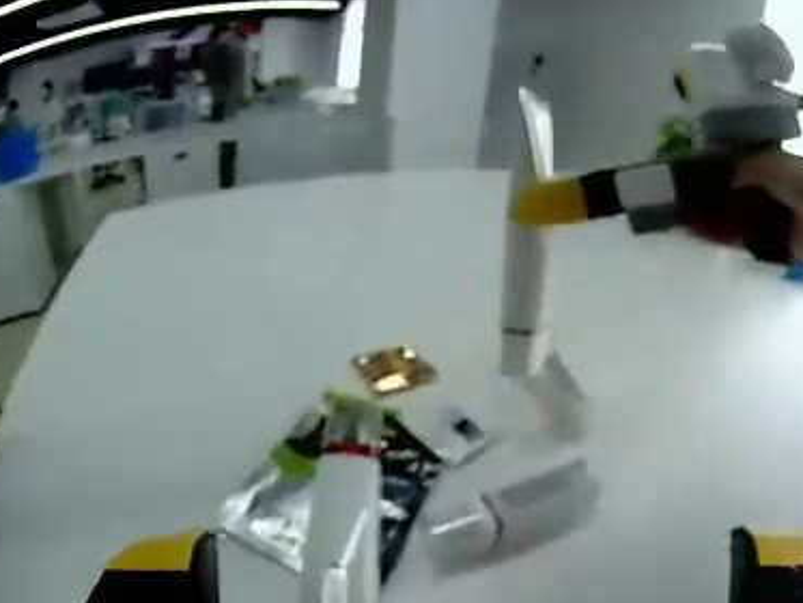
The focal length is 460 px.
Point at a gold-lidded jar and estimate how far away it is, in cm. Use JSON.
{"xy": [395, 371], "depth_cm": 41.1}
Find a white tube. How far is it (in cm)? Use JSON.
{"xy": [336, 554], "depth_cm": 20.7}
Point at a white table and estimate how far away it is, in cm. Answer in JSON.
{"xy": [158, 306], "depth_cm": 46.9}
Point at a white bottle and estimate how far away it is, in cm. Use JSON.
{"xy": [513, 505], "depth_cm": 25.9}
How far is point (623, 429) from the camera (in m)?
0.368
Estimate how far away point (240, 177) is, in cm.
106.6
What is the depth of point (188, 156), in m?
1.796
